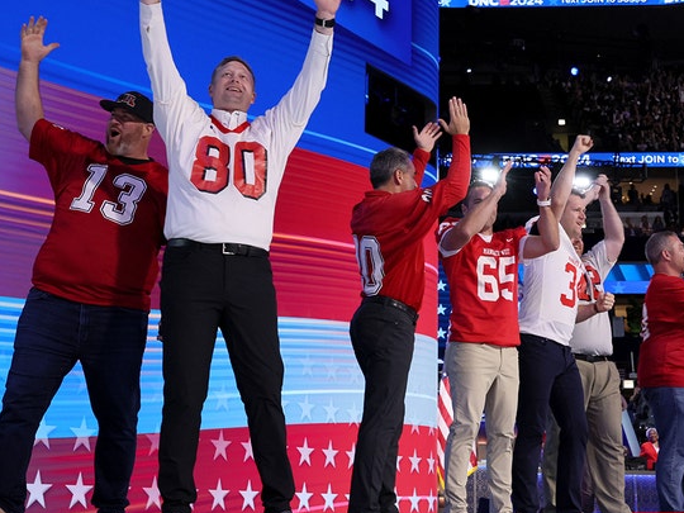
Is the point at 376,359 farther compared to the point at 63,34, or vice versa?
the point at 63,34

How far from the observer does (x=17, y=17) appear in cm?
522

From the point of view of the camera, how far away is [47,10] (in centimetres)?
538

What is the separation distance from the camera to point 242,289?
3.70 m

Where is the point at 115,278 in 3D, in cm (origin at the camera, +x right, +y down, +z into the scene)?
(-91, 9, 394)

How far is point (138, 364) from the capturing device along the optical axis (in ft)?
13.1

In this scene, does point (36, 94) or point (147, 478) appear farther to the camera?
point (147, 478)

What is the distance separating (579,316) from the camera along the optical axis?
5529 mm

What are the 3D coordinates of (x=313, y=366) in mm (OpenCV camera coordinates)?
(-200, 774, 6838)

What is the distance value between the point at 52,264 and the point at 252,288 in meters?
0.84

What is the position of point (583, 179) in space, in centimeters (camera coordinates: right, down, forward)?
(665, -213, 2668)

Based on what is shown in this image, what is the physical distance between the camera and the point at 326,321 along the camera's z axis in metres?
7.00

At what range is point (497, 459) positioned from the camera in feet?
15.4

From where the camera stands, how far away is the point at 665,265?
5.80m

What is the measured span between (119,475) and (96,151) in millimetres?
1357

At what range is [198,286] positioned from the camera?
3639 millimetres

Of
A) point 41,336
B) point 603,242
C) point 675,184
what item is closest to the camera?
point 41,336

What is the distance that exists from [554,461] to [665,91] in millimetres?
30061

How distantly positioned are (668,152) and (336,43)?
26082 mm

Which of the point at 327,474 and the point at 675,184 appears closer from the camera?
the point at 327,474

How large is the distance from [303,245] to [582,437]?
2.57 metres

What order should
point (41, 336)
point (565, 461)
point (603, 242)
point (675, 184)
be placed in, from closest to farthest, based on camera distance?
point (41, 336), point (565, 461), point (603, 242), point (675, 184)

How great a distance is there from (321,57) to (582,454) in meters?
2.47
